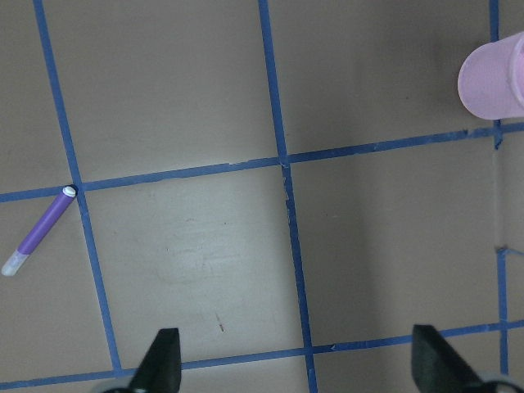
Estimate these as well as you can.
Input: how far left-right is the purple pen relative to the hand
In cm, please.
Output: left 27.2 cm
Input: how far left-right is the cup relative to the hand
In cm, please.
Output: right 19.8 cm
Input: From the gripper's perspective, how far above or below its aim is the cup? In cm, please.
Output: up 14.4 cm
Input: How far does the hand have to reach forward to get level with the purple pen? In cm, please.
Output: 27.5 cm
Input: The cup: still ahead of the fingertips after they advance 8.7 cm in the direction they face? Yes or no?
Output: yes
